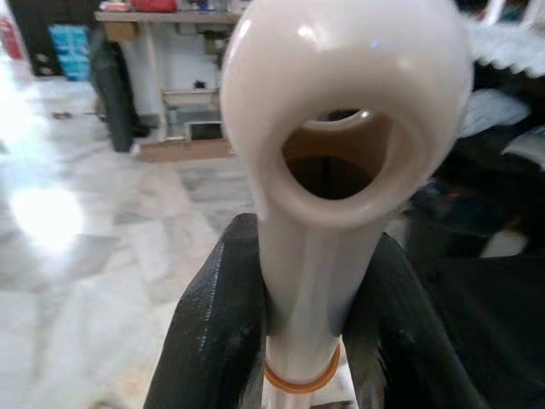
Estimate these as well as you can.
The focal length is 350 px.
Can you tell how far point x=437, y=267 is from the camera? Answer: 89.8 centimeters
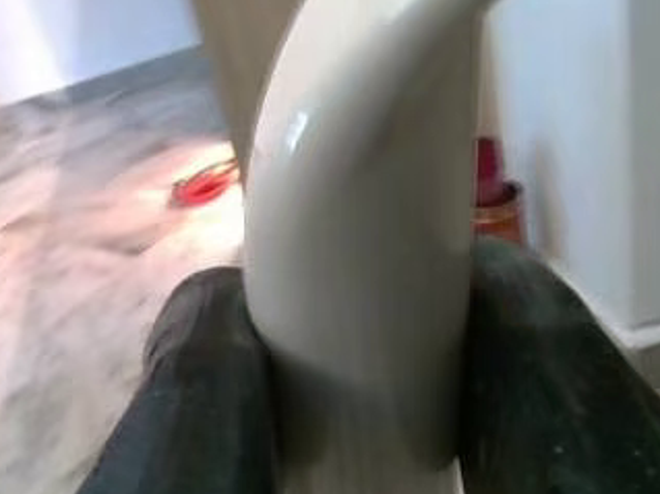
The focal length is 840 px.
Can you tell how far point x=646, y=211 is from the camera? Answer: 103.2 centimeters
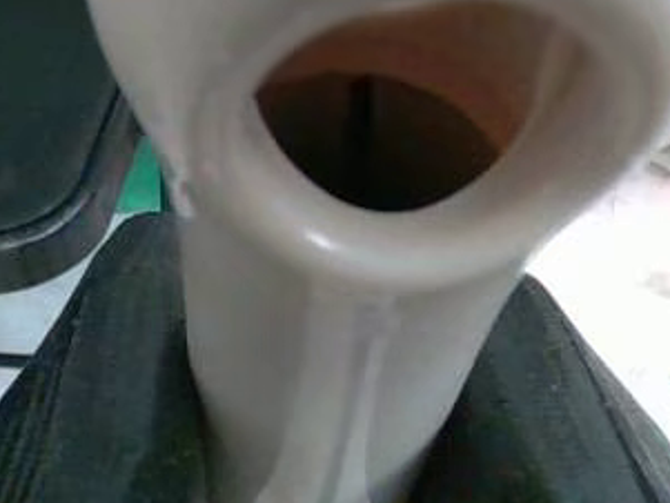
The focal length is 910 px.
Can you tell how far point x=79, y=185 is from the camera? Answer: 55.2 centimeters
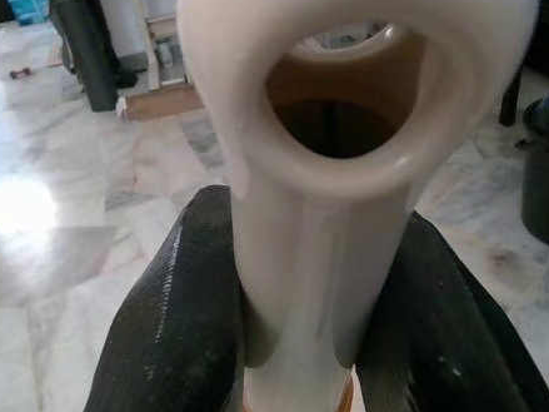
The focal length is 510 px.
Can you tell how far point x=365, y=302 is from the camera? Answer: 7.0 centimeters
